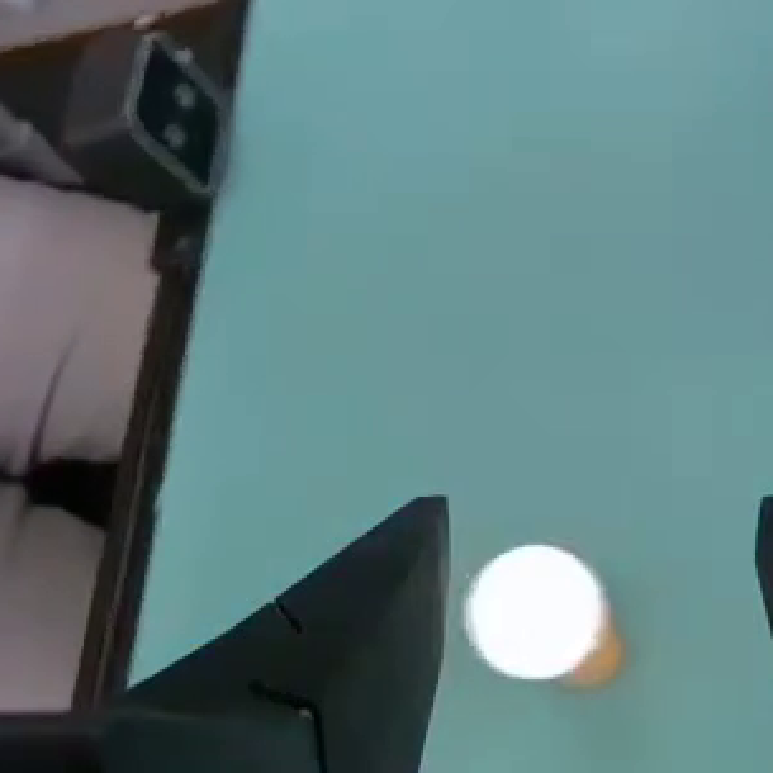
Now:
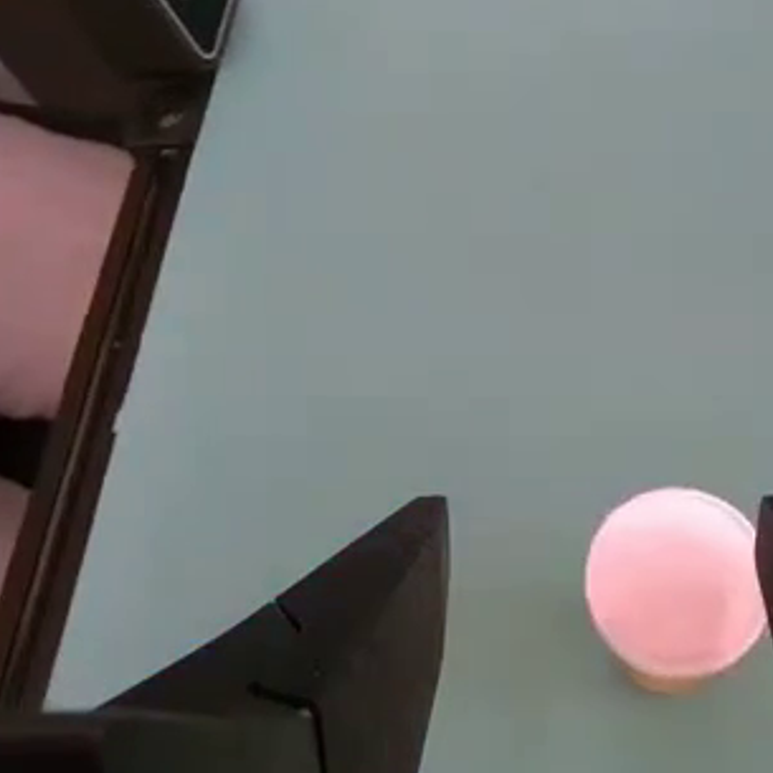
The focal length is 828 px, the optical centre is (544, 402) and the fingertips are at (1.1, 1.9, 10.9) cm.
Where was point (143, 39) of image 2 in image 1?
[154, 185]
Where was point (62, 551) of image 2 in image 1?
[129, 586]
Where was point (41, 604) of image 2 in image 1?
[116, 634]
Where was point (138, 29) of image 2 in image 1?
[149, 178]
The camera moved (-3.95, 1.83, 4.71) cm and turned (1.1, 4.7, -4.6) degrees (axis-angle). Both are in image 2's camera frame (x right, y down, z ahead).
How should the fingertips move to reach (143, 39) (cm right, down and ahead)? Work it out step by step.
Match in image 1: (154, 185)
Lens distortion: small
With the camera's turn undone = (154, 185) rotated by (-1.1, -4.7, 4.6) degrees = (89, 159)
Disparity in y = 159 - 39 = 120 px
Pixels from centre = 159 - 402 = -243 px
Depth = (focal length * move down - pixels from centre * move ahead) / disparity = (828 * 1.83 - (-243) * 4.71) / 120 = (1515.24 - (-1144.53)) / 120 = 2659.77 / 120 = 22.2 cm
Right of the camera ≈ -10.9 cm
Down from the camera ≈ -9.8 cm
From the fingertips = (right, down, depth) - fingertips = (-10.9, -9.8, 22.2) - (1.1, 1.9, 10.9) = (-12.0, -11.7, 11.3) cm
If I closed now, would that point be between the fingertips? no
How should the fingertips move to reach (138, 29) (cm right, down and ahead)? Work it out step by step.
Match in image 1: (149, 178)
Lens distortion: small
With the camera's turn undone = (149, 178) rotated by (-1.1, -4.7, 4.6) degrees = (84, 151)
Disparity in y = 151 - 29 = 122 px
Pixels from centre = 151 - 402 = -251 px
Depth = (focal length * move down - pixels from centre * move ahead) / disparity = (828 * 1.83 - (-251) * 4.71) / 122 = (1515.24 - (-1182.21)) / 122 = 2697.45 / 122 = 22.1 cm
Right of the camera ≈ -11.0 cm
Down from the camera ≈ -10.1 cm
From the fingertips = (right, down, depth) - fingertips = (-11.0, -10.1, 22.1) - (1.1, 1.9, 10.9) = (-12.1, -12.0, 11.2) cm
If I closed now, would that point be between the fingertips? no
